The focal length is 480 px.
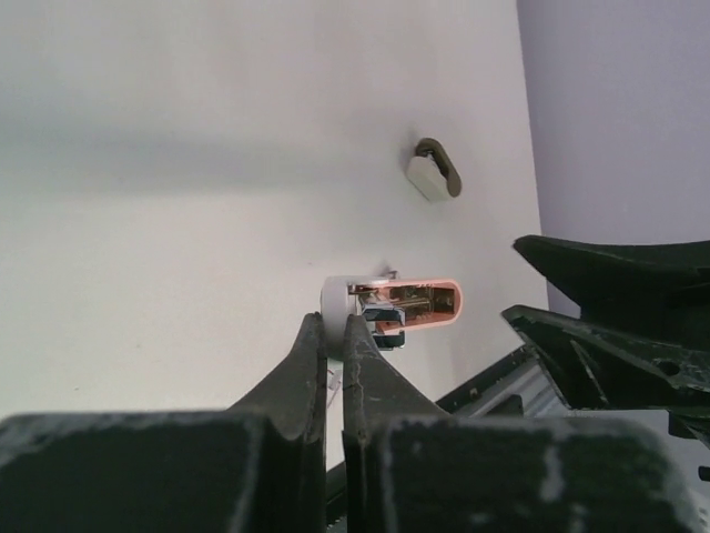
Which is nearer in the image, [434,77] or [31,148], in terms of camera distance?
[31,148]

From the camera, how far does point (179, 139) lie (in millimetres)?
292

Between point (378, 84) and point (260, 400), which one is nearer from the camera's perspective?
point (260, 400)

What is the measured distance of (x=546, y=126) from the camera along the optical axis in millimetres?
743

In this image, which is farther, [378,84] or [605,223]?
[605,223]

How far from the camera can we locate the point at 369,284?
0.605 feet

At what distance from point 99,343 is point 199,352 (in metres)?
0.06

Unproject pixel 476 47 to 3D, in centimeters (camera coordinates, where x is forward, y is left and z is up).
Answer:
(59.6, -15.0, 27.1)

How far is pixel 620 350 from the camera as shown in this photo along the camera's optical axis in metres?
0.24

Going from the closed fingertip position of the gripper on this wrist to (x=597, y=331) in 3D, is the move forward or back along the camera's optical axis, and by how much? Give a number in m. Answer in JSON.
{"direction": "forward", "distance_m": 0.095}

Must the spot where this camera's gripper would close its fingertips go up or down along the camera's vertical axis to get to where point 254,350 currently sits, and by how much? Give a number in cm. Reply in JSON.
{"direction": "down", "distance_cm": 3.9}

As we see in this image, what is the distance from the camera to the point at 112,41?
0.27m

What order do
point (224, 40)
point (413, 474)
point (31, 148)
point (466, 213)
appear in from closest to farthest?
point (413, 474), point (31, 148), point (224, 40), point (466, 213)

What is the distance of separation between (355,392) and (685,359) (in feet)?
0.71

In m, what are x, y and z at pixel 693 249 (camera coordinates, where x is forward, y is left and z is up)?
(0.268, -0.189, 0.009)

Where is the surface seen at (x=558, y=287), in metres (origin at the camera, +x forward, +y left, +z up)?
(0.302, -0.128, -0.013)

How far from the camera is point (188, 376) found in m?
0.29

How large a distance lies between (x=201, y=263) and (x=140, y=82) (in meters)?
0.11

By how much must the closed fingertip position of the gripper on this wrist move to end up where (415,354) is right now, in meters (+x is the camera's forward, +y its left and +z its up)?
(0.318, -0.064, -0.067)

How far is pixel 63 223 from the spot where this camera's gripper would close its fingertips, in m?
0.18

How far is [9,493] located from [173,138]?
0.29 m

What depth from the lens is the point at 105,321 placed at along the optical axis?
255mm

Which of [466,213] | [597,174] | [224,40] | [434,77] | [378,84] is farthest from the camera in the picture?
[597,174]

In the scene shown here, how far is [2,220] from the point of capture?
0.728ft

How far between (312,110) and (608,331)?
10.37 inches

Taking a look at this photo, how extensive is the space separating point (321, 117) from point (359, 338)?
0.30 meters

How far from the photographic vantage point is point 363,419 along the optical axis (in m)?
0.07
